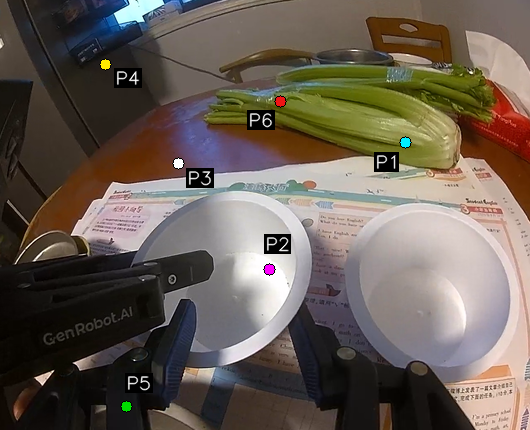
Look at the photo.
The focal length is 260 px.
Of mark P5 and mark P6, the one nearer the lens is mark P5.
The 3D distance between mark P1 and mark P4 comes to 48 inches.
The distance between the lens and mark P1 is 9 inches.
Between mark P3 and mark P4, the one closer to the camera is mark P3.
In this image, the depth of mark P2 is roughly 6 inches.
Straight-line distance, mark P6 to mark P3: 7 inches.
